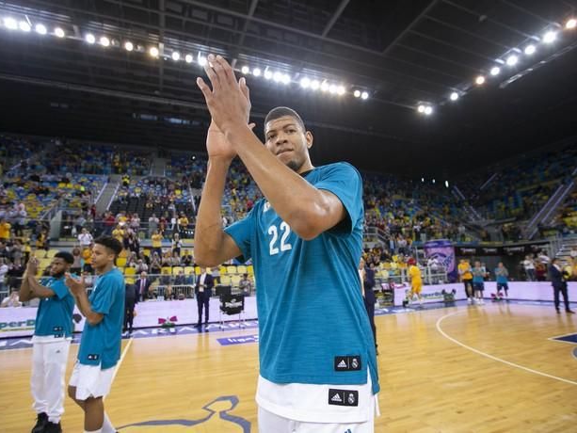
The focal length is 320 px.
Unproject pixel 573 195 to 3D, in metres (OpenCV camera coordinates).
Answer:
(19.51, -1.45, 22.10)

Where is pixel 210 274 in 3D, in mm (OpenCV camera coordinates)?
(-2507, 1855, 10224)

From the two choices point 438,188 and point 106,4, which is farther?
point 438,188

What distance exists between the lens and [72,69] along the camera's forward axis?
51.1 ft

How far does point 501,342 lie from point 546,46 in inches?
550

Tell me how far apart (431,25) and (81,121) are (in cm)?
2067

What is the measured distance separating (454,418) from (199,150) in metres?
25.1

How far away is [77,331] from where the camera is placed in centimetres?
946

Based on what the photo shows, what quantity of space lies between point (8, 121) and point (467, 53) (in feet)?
86.9

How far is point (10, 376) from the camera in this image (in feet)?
18.9

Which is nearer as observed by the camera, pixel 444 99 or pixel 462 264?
pixel 462 264

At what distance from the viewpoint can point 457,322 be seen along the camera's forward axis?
9860 mm

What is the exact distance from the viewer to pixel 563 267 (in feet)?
47.9

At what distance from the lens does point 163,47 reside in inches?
524

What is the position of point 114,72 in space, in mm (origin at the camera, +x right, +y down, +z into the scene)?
(-8776, -7277, 16017)

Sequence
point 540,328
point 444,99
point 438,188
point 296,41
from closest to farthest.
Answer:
1. point 540,328
2. point 296,41
3. point 444,99
4. point 438,188

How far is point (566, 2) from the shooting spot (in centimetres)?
1180

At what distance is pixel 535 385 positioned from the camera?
4600 millimetres

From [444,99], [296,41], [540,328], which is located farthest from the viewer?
[444,99]

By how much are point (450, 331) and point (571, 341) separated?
2430 millimetres

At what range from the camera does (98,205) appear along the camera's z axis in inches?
693

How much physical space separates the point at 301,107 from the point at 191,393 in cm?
1754

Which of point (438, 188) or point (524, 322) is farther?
point (438, 188)
